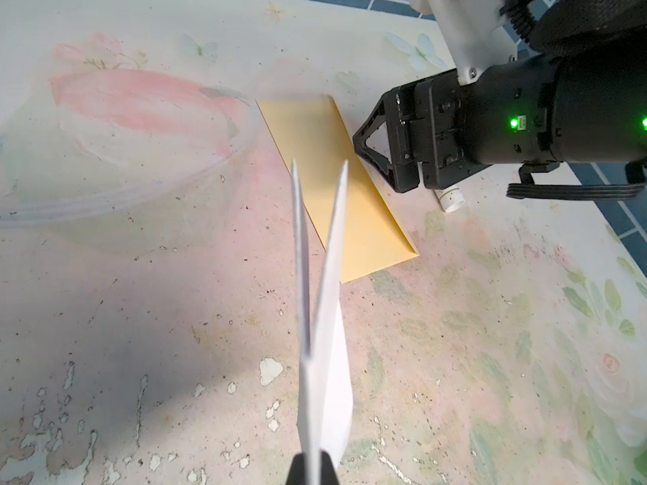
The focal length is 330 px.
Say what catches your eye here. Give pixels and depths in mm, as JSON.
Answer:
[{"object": "yellow envelope", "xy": [309, 125], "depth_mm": 405}, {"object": "small white glue stick", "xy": [451, 198], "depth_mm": 413}]

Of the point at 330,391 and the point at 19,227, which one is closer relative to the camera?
the point at 330,391

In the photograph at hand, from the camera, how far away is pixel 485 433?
305mm

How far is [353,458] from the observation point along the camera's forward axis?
0.248m

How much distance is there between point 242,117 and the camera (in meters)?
0.370

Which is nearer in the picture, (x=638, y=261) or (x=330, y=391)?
(x=330, y=391)

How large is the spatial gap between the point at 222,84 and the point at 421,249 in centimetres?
28.4

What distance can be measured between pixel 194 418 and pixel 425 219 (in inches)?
12.43

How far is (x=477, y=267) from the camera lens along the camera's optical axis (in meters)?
0.405

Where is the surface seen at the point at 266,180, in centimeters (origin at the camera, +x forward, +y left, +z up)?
(34.2, 6.0, 5.7)

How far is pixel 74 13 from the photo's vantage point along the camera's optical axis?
0.349 metres

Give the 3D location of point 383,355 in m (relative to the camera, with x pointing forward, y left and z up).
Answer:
(0.301, -0.055, -0.099)

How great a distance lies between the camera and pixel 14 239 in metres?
0.231

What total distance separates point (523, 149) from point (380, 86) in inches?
13.02

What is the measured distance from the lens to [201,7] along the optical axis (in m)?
0.429

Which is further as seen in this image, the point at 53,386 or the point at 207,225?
the point at 207,225

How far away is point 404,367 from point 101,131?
34.0 cm

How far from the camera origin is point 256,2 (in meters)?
0.477
